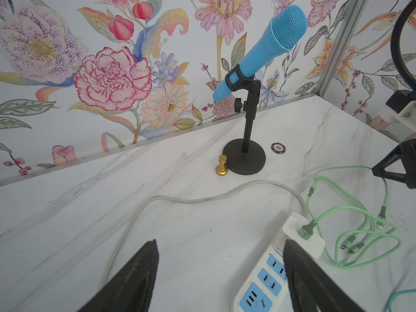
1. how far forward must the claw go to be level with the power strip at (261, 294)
I'd say 7.0 cm.
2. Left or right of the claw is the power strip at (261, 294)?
Right, I think.
